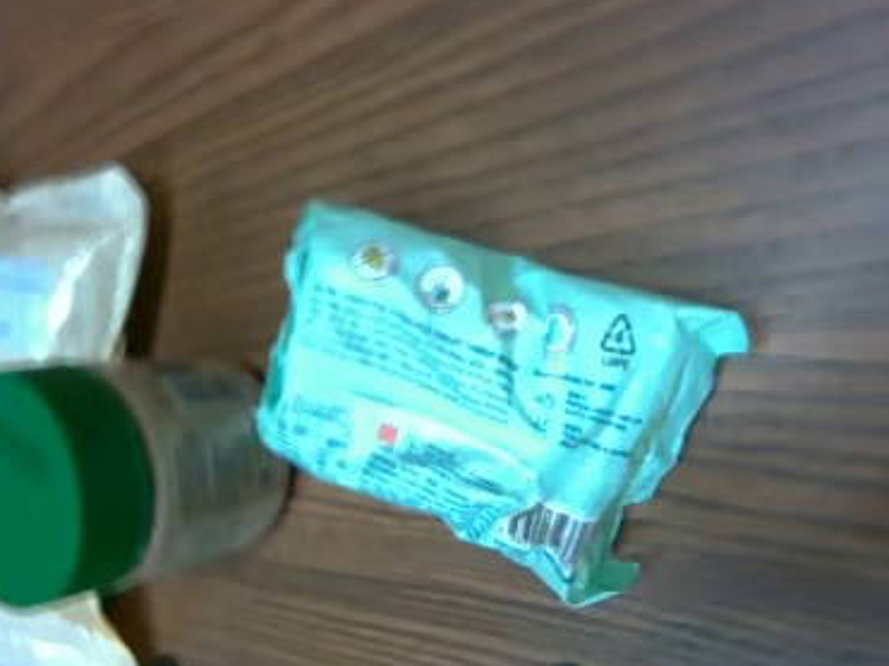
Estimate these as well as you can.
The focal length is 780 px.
How long does the teal packet near column 492, row 382 measure from end to end?
a) 10.8 centimetres
b) 6.8 centimetres
a) 10.8 centimetres

